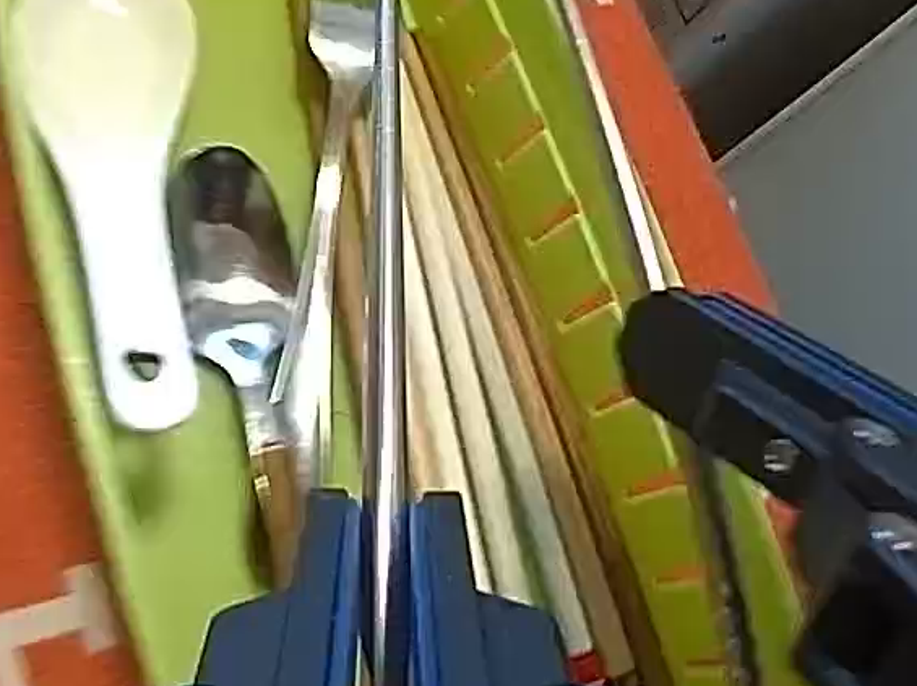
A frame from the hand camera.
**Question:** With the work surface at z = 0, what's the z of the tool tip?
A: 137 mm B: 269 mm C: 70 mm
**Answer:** C

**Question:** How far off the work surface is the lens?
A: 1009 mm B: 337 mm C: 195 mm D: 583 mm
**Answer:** C

